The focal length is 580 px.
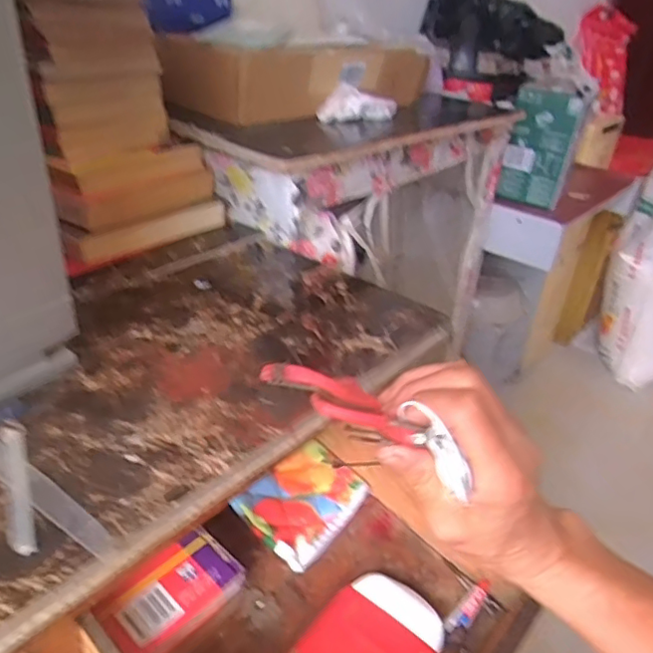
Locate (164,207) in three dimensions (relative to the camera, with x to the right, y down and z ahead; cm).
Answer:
(-18.9, -13.9, 68.2)

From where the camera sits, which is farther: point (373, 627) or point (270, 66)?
point (270, 66)

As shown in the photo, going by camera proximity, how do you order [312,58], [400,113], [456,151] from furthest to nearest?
[456,151] → [400,113] → [312,58]

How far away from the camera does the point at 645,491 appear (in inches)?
65.01

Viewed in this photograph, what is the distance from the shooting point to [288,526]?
55.2 cm

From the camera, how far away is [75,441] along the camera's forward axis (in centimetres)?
38.6

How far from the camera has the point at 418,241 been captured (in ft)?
3.14

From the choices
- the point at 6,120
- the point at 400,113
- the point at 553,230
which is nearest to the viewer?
the point at 6,120

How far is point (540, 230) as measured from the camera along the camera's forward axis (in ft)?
3.68

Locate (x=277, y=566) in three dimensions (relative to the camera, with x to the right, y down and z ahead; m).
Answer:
(-0.045, 0.222, 0.537)

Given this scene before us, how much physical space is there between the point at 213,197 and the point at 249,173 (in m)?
0.07

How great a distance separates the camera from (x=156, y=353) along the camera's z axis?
0.48m

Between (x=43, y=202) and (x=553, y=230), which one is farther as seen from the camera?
(x=553, y=230)

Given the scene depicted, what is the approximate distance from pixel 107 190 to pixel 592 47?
1674 mm

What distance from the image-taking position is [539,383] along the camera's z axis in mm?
1838

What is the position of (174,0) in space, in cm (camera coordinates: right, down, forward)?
(-19.8, -42.6, 76.1)

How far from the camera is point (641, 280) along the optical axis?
1.74 metres

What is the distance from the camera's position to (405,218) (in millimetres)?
891

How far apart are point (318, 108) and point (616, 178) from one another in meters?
0.91

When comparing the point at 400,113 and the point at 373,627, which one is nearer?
the point at 373,627

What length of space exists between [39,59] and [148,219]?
188mm

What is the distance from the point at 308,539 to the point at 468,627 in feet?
0.53

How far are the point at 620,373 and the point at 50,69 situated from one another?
1.86 metres
